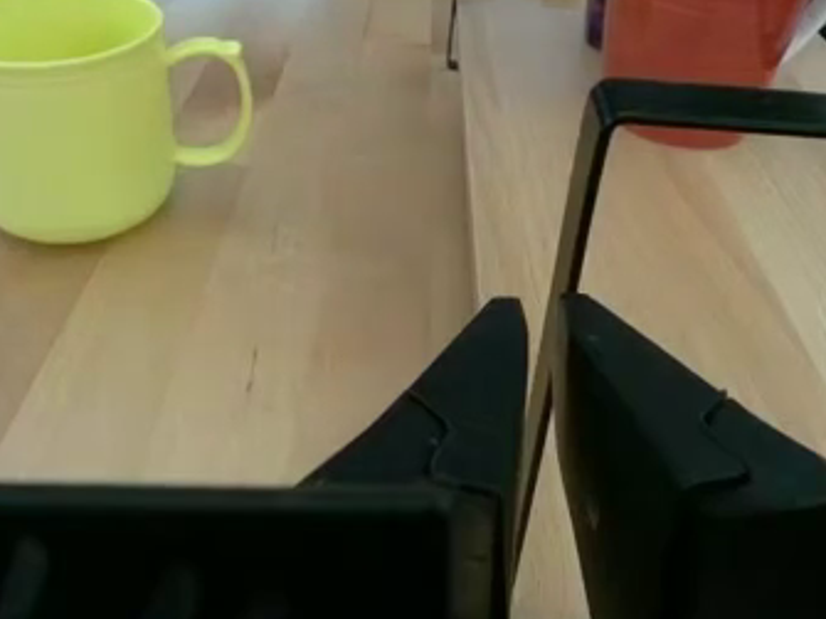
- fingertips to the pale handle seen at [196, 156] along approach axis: 28 cm
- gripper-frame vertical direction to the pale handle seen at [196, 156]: down
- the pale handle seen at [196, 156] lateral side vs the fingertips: left
